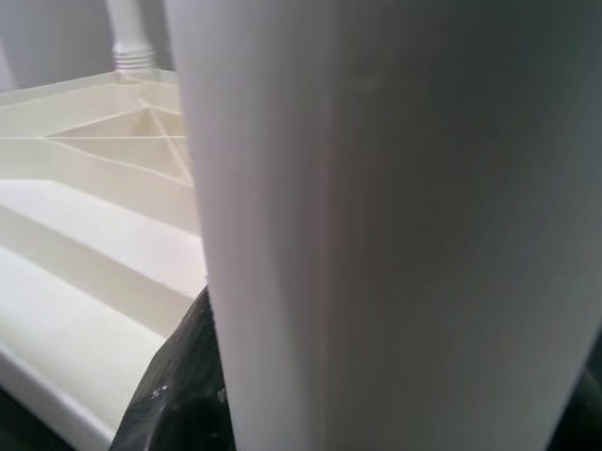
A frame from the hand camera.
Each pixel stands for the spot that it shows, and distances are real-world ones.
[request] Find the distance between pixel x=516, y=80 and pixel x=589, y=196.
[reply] 0.019 m
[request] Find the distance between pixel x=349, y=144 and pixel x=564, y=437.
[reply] 0.052 m
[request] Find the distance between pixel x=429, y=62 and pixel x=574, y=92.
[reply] 0.016 m
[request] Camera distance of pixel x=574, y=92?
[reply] 0.044 m
